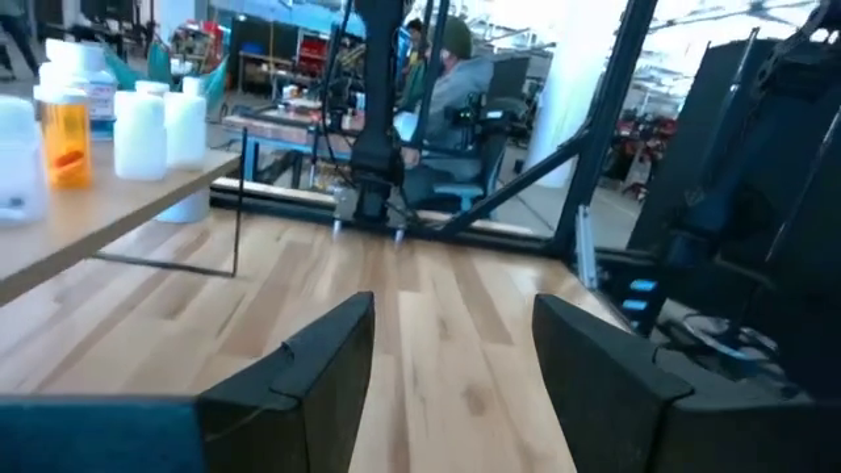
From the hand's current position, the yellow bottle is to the left.
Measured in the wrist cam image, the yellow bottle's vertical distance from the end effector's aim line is 3.3 cm up.
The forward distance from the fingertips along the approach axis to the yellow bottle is 18.1 cm.
